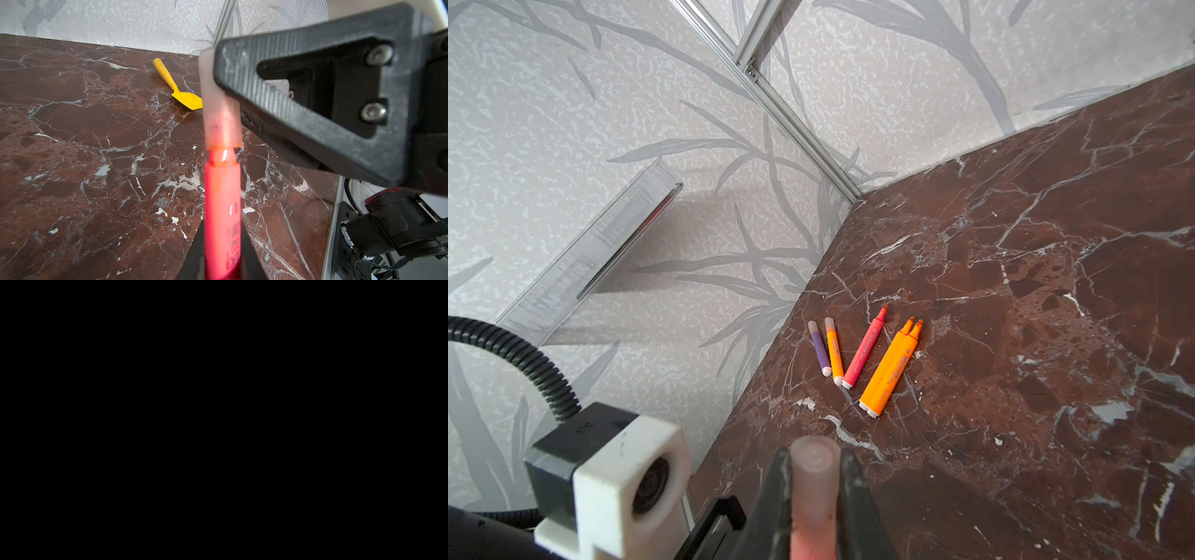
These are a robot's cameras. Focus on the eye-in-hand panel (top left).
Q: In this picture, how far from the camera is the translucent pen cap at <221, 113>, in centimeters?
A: 6 cm.
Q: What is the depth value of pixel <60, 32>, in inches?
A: 16 in.
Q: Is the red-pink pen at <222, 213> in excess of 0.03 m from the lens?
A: Yes.
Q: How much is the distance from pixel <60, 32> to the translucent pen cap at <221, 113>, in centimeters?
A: 58 cm.
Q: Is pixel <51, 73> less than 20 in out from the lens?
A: Yes.
